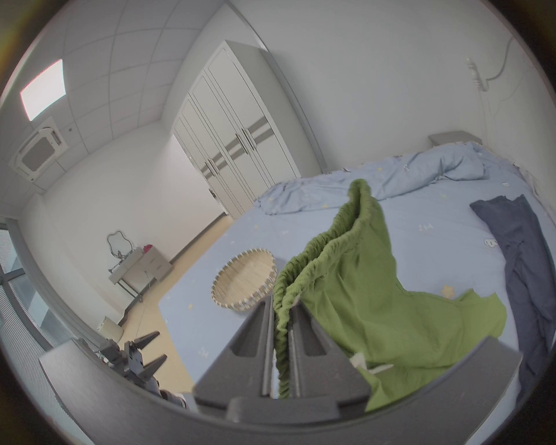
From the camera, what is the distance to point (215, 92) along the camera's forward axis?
1.129 metres

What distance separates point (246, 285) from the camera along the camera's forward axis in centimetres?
58.5

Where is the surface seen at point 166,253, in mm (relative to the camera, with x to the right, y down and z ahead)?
(-2725, 743, 3120)

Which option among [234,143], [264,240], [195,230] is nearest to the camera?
[264,240]

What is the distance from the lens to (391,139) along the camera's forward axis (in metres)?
1.092

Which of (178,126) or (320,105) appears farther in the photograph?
(178,126)

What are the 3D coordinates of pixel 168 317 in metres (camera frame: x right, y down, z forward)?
(-0.616, 0.533, 0.634)

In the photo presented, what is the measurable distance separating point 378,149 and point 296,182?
93.8 cm

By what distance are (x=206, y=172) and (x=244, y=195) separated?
29.26 inches

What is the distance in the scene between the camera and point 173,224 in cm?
322.0

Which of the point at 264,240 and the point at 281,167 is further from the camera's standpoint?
the point at 281,167

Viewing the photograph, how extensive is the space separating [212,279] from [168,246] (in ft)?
11.023

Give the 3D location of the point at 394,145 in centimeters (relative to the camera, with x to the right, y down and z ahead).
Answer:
(111.0, -73.9, 110.9)

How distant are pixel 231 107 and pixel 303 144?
0.803 metres

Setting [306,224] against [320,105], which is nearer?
[306,224]

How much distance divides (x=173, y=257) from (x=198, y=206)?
1460 mm

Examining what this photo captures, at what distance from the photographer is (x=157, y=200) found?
2.941m

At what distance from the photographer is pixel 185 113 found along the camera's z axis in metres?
1.466

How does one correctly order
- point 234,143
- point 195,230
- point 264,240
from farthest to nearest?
1. point 195,230
2. point 234,143
3. point 264,240

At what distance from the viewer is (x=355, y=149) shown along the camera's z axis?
1357 mm

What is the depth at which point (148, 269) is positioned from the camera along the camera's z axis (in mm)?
2619

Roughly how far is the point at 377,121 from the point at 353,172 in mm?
831

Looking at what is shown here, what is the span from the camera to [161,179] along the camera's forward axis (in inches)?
116.53
